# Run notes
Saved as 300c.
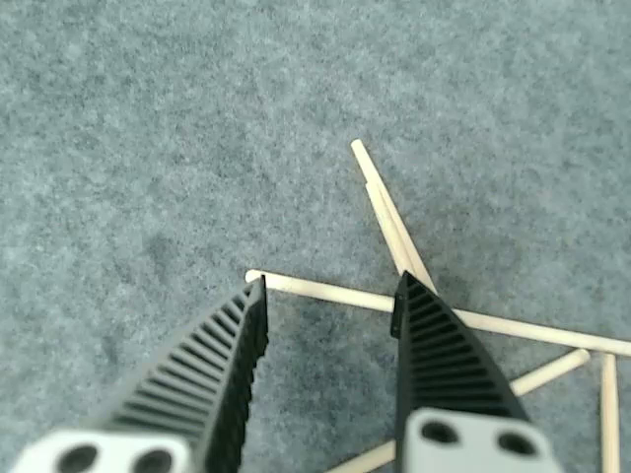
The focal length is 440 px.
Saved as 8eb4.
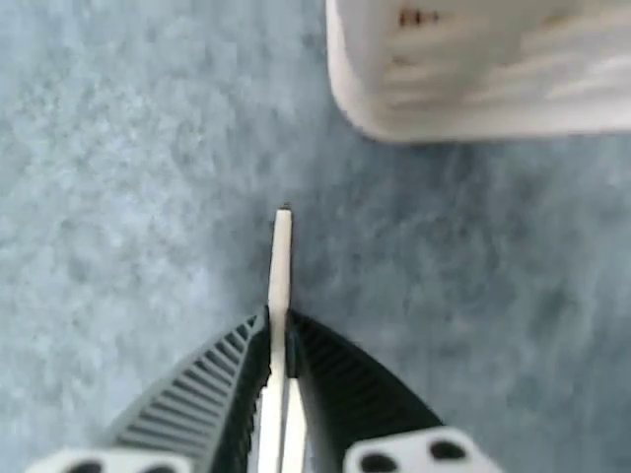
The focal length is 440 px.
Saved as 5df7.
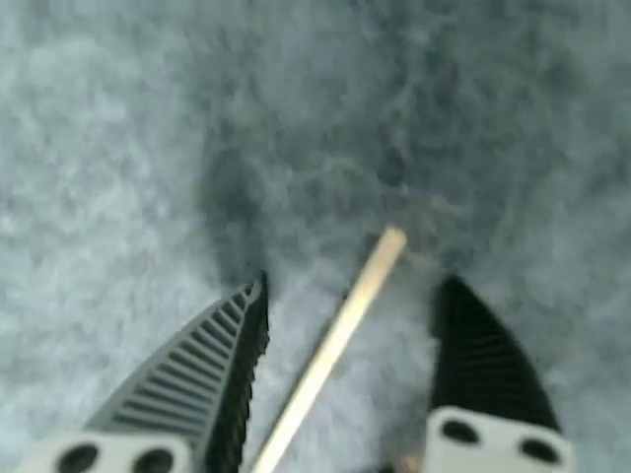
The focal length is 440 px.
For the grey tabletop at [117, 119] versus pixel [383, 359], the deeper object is pixel [383, 359].
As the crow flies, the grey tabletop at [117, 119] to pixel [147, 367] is 0.05 m.
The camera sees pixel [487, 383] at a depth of 0.09 m.
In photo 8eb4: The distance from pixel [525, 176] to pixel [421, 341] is 0.05 m.
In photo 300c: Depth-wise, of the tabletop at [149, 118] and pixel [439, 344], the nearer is pixel [439, 344].
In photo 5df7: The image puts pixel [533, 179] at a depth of 0.11 m.
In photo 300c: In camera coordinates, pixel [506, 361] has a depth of 0.17 m.
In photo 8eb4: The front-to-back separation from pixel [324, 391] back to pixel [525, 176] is 0.02 m.
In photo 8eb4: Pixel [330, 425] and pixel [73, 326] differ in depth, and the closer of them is pixel [330, 425].
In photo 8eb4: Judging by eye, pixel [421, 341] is 0.12 m from the camera.
